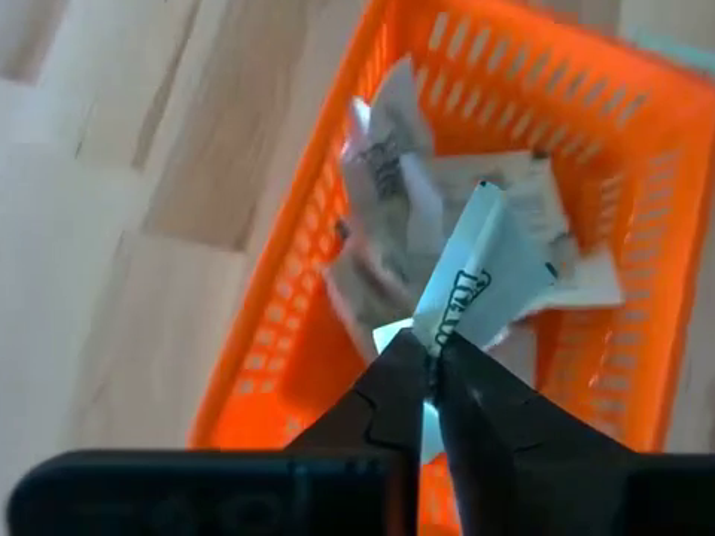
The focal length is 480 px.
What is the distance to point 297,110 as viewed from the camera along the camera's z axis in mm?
192

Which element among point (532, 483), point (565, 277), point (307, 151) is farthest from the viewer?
point (565, 277)

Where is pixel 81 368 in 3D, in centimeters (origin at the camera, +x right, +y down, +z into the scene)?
(-9.2, 3.4, 16.7)

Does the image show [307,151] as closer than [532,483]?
No

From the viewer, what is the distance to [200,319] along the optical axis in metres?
0.17

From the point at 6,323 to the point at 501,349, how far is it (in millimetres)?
169

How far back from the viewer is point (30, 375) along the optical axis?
0.17 m

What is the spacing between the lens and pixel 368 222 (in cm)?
16.0

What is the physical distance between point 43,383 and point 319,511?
0.539 ft

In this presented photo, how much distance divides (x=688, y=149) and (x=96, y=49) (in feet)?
0.70

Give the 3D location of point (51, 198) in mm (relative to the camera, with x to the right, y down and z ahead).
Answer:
(-108, -25, 178)

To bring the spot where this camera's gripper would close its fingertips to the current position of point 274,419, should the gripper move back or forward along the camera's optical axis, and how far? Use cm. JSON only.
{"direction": "forward", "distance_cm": 4.1}

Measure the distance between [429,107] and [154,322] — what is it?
12.9 cm

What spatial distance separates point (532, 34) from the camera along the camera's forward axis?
0.483ft

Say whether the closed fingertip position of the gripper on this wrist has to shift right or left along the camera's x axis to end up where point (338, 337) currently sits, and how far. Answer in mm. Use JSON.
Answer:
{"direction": "left", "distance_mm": 24}

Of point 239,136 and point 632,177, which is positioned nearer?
point 632,177

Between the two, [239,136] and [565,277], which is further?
[239,136]

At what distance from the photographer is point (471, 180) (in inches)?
6.46

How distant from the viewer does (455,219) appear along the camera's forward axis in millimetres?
161

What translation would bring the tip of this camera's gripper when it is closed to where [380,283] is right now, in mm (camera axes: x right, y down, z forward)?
(-10, -15, 52)

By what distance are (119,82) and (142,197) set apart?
47mm

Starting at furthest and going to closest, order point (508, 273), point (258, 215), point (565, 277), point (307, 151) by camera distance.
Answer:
point (258, 215)
point (565, 277)
point (307, 151)
point (508, 273)

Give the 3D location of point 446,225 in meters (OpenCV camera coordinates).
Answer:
(0.030, -0.014, 0.160)

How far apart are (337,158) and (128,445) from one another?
116 millimetres

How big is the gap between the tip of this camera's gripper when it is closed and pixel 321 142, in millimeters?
64

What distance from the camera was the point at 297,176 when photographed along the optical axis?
0.13 meters

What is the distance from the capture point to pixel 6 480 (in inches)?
6.24
